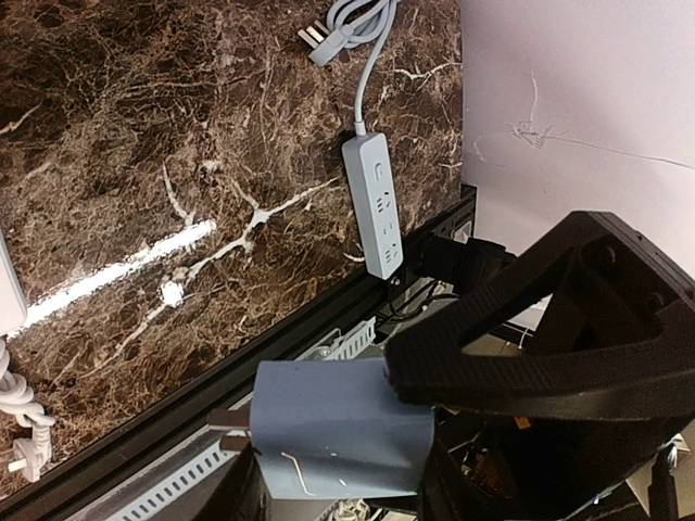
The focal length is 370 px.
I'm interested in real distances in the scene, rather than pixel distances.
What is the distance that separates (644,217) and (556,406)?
2.070 ft

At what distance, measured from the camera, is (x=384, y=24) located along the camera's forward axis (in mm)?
309

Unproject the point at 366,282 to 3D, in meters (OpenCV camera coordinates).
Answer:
(0.035, 0.026, 0.467)

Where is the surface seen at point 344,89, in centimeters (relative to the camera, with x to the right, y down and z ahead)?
(0.6, -17.0, 34.3)

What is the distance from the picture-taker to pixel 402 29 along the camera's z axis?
14.95 inches

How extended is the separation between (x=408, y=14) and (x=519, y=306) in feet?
1.408

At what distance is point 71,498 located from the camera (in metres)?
0.218

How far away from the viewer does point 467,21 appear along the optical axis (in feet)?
1.729

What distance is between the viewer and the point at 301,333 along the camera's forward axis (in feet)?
1.305

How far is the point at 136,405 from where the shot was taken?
259mm

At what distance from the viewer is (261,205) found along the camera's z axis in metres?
0.309

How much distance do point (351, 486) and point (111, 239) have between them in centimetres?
21.6

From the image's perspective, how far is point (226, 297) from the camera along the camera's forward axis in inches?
12.13

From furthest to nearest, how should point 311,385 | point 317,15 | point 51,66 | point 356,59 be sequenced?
point 356,59 → point 317,15 → point 51,66 → point 311,385

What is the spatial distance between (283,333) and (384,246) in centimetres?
15.0

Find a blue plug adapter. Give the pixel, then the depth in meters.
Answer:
[337, 430], 0.078 meters

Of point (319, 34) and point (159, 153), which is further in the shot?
point (319, 34)

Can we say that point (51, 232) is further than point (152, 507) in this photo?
No
